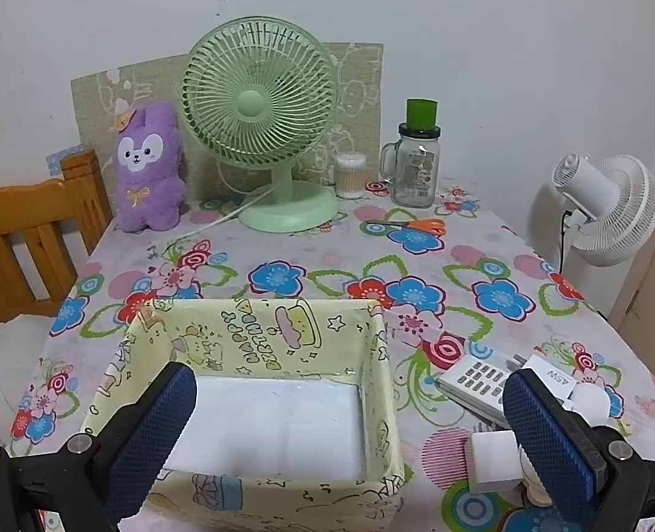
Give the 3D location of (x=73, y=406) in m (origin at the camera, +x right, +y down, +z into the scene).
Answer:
(-0.263, 0.145, 0.295)

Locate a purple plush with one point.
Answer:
(148, 168)

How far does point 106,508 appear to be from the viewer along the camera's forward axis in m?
0.055

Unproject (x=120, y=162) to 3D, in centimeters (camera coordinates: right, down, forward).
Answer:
(-35.9, -17.5, 54.7)

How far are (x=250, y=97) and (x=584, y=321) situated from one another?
1.635ft

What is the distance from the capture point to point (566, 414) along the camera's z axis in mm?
76

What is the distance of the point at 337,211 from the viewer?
0.624m

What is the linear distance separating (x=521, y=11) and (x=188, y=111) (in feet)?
2.275

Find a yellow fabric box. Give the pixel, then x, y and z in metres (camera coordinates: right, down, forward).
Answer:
[271, 370], at (-0.050, 0.092, 0.317)

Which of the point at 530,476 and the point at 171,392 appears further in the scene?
the point at 530,476

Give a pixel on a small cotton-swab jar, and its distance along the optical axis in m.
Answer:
(351, 177), 0.654 m

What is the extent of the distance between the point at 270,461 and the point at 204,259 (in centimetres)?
32.9

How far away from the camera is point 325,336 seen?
0.968ft

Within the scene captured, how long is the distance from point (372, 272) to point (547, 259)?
78.7cm

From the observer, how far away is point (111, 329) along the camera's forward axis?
393mm

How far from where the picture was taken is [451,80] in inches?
25.58

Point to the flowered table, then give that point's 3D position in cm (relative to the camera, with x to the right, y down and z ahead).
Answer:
(344,279), at (2.1, 1.7, 46.7)

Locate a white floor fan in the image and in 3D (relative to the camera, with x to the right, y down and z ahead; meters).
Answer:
(605, 207), at (0.627, -0.131, 0.655)

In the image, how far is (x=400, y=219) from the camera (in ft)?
1.970

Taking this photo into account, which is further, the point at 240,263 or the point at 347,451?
the point at 240,263

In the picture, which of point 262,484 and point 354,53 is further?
point 354,53

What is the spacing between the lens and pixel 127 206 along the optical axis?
0.563 metres

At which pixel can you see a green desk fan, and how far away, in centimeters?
(259, 123), 43.6 centimeters
